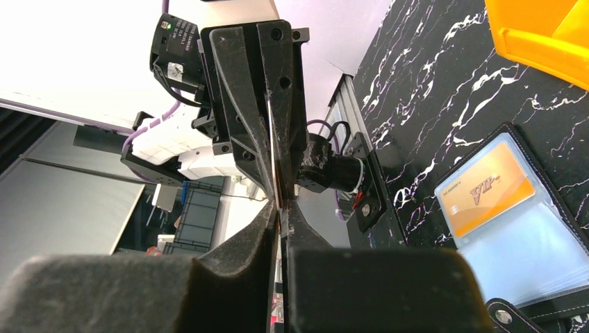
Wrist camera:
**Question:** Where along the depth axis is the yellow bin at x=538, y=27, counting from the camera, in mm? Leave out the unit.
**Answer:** 248

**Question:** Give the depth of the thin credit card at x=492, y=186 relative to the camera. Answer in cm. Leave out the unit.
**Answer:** 26.7

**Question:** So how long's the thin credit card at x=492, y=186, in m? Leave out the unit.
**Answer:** 0.083

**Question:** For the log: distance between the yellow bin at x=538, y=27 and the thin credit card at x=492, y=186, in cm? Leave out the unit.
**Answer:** 13.8

